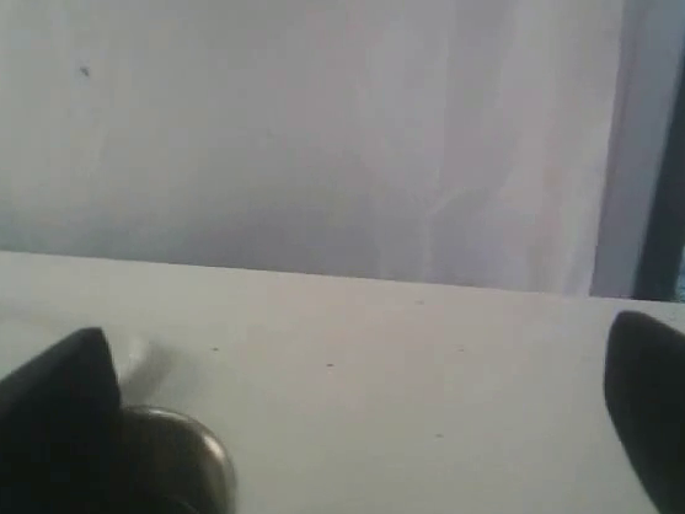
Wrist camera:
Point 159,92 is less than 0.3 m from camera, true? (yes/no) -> No.
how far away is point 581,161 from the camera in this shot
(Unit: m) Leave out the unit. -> 0.530
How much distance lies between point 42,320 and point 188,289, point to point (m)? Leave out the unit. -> 0.113
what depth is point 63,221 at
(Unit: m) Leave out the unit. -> 0.620
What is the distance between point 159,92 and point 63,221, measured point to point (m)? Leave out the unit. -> 0.182
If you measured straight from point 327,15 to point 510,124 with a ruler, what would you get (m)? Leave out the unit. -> 0.181
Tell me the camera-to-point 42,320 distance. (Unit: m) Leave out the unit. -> 0.484
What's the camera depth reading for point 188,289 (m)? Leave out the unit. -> 0.525
